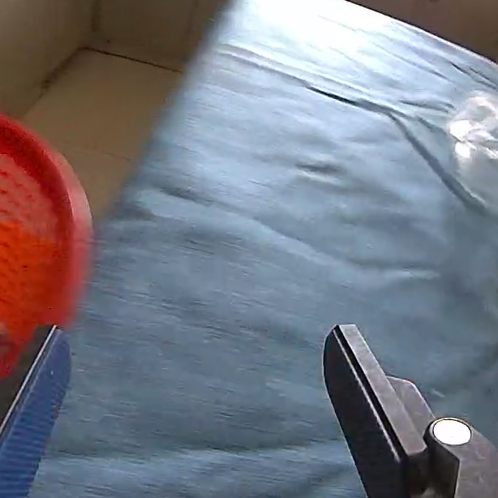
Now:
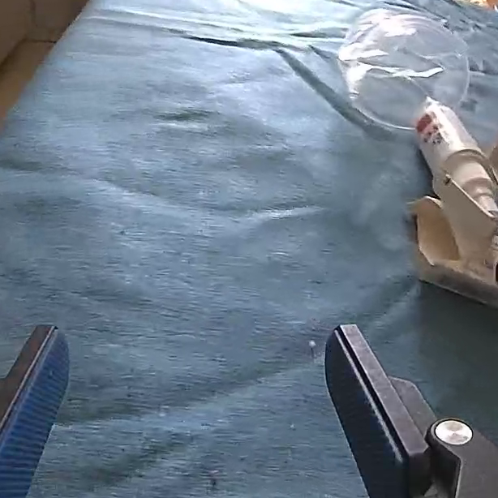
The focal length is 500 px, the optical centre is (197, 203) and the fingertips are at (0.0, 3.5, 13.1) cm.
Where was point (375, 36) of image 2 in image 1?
[482, 119]
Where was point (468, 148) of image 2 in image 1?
out of view
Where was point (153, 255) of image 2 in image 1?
[307, 298]
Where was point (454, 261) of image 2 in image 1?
out of view
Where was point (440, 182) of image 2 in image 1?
out of view
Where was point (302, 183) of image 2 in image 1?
[423, 248]
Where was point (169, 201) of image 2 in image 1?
[315, 249]
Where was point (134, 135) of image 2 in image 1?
[278, 180]
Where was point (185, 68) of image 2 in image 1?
[312, 119]
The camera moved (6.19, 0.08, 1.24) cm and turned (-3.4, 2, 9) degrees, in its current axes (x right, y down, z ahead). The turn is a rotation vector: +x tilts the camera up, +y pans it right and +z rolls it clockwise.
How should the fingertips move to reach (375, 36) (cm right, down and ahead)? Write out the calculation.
Match in image 1: (482, 119)
Lens distortion: too large to triangulate
Estimated depth ≈ 29.3 cm
Right of the camera ≈ 11.4 cm
Down from the camera ≈ -10.7 cm
From the fingertips = (right, down, depth) - fingertips = (11.4, -10.7, 29.3) - (0.0, 3.5, 13.1) = (11.4, -14.2, 16.2) cm
Between the fingers? no
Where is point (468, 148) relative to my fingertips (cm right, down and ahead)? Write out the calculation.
Match in image 1: out of view, so can't triangulate
Estimated depth ≈ 22.6 cm
Right of the camera ≈ 13.7 cm
Down from the camera ≈ -2.8 cm
From the fingertips = (right, down, depth) - fingertips = (13.7, -2.8, 22.6) - (0.0, 3.5, 13.1) = (13.7, -6.3, 9.5) cm
Between the fingers? no
